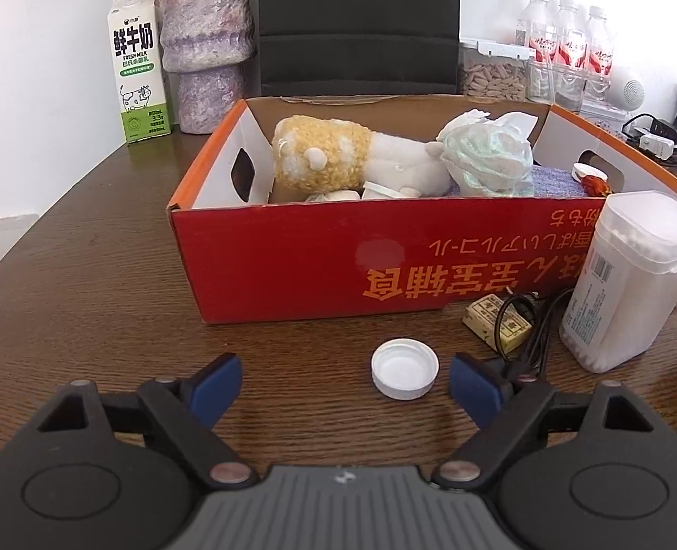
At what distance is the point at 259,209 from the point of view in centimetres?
16.0

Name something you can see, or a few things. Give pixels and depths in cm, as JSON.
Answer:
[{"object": "table", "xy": [88, 288], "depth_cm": 23.3}, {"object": "white cap", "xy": [405, 367], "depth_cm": 17.1}]

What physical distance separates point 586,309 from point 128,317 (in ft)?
0.829

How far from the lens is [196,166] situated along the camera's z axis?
0.197 meters

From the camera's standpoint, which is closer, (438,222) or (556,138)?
(438,222)

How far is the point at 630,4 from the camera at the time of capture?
42.8 centimetres

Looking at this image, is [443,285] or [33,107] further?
[33,107]

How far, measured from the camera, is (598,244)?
145 mm

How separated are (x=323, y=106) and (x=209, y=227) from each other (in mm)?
235

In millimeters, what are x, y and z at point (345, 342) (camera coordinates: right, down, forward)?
(3, 34, 195)

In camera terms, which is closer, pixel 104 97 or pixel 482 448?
pixel 482 448

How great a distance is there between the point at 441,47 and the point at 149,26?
39.9cm

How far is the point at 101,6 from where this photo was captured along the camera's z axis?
0.448 meters

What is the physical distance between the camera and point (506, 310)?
0.192 meters

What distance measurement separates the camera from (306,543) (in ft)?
0.144

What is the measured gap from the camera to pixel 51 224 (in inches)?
12.36

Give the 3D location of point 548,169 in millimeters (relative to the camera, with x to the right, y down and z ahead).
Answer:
(171, -85, 278)

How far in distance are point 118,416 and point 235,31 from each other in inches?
19.42
